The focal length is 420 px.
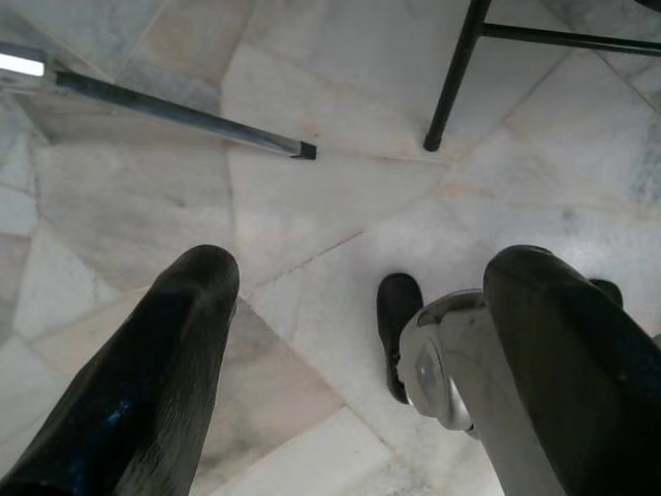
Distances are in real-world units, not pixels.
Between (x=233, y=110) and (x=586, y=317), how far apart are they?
24.95 inches

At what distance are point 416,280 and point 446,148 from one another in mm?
205

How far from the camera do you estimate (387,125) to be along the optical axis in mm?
623

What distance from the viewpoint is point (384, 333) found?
58.0 cm

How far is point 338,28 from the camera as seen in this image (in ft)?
2.024

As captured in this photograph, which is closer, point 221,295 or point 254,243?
point 221,295

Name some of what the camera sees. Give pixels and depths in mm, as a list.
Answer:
- chair leg [453, 79]: 502 mm

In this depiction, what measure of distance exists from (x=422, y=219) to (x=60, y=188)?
56.1 centimetres

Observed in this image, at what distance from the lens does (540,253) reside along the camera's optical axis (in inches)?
3.60

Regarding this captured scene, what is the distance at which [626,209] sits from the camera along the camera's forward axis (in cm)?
62.4

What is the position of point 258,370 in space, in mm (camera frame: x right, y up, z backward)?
(-117, -182, -638)

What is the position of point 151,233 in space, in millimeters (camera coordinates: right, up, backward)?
(-283, 30, -634)

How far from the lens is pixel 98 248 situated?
2.088 ft

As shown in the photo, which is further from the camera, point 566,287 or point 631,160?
point 631,160

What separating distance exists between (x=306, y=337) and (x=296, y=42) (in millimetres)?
446

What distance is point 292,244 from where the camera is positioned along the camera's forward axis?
63.3cm

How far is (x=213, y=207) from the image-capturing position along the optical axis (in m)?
0.632
